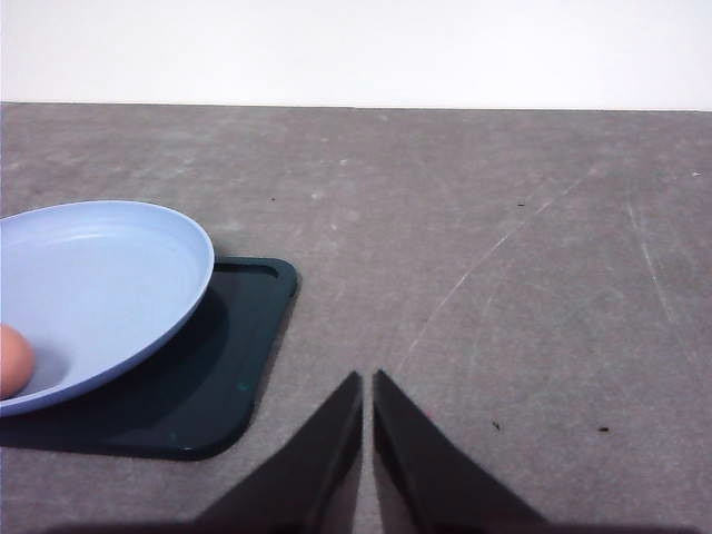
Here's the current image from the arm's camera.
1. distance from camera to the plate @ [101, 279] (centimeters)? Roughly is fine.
34 cm
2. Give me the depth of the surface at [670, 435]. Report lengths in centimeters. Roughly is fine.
25 cm
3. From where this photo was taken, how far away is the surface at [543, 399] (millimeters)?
268 mm
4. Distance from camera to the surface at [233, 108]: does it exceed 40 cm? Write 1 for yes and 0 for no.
1
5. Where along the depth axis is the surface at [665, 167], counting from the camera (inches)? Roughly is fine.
21 in
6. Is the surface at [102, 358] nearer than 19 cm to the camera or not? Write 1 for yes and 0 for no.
0
